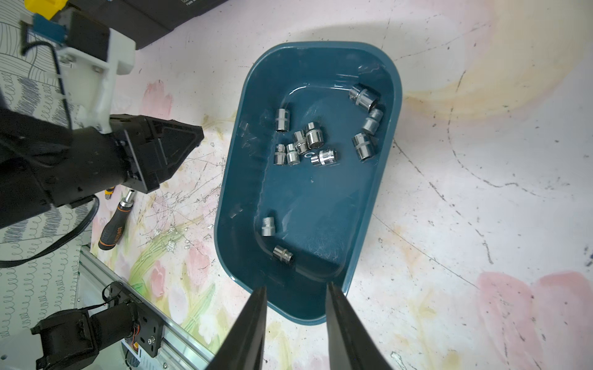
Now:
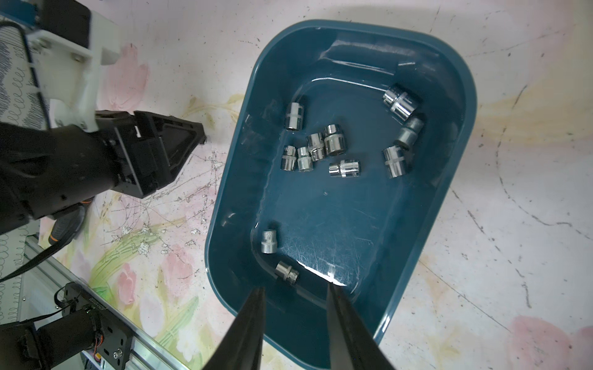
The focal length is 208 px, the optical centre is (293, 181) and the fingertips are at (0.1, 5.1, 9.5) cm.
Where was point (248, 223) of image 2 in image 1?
[250, 213]
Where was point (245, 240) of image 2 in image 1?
[249, 229]
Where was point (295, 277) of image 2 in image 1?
[289, 258]
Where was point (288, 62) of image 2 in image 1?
[273, 76]
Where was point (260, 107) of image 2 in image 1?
[254, 115]
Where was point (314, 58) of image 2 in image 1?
[293, 71]
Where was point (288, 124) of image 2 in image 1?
[277, 126]
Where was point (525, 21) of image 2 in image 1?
[458, 19]
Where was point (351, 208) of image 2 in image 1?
[332, 191]
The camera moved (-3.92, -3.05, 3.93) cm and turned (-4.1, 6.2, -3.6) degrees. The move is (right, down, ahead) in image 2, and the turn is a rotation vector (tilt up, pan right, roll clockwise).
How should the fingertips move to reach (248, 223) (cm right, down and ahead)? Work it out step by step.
In image 1: (250, 213)
Lens distortion: small
Without the rotation = (250, 213) rotated by (4.1, -6.2, 3.6) degrees = (225, 195)
Shift in y = 195 - 223 = -28 px
Pixels from centre = 195 - 181 = 14 px
Depth = (focal length * move down - pixels from centre * move ahead) / shift = (208 * (-3.05) - 14 * 3.93) / (-28) = (-634.4 - 55.02) / (-28) = -689.42 / (-28) = 24.6 cm
Right of the camera: about -5.3 cm
Down from the camera: about 4.6 cm
Offset = (right, down, depth) - fingertips = (-5.3, 4.6, 24.6) - (0.1, 5.1, 9.5) = (-5.4, -0.5, 15.1) cm
Between the fingers? no
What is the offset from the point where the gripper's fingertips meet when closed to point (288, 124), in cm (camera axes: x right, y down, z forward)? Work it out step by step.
In image 1: (277, 126)
Lens distortion: small
Without the rotation = (277, 126) rotated by (4.1, -6.2, 3.6) degrees = (258, 107)
Shift in x = 258 - 288 = -30 px
Pixels from centre = 258 - 293 = -35 px
Depth = (focal length * move right - pixels from centre * move ahead) / shift = (208 * (-3.92) - (-35) * 3.93) / (-30) = (-815.36 - (-137.55)) / (-30) = -677.81 / (-30) = 22.6 cm
Right of the camera: about -0.6 cm
Down from the camera: about -5.8 cm
Offset = (right, down, depth) - fingertips = (-0.6, -5.8, 22.6) - (0.1, 5.1, 9.5) = (-0.7, -10.9, 13.1) cm
Between the fingers? no
